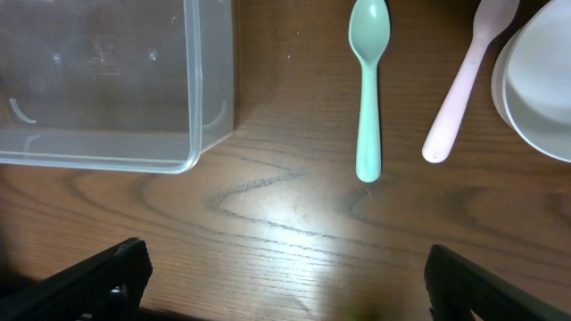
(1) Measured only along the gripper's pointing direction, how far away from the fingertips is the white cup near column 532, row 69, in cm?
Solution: About 16.2 centimetres
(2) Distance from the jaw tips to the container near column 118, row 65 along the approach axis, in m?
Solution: About 0.239 metres
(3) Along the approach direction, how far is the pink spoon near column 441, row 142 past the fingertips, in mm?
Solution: About 157 millimetres
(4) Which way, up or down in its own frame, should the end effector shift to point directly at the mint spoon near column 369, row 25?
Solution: Up
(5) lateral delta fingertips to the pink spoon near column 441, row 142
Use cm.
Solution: 13.3 centimetres right
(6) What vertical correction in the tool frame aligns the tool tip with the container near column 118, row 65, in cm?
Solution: 3.6 centimetres up
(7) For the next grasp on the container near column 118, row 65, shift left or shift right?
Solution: Left
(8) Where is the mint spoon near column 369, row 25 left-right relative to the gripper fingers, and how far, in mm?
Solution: 69 millimetres right
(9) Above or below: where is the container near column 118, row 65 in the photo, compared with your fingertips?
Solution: Above
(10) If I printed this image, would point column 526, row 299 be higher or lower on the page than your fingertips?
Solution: Lower
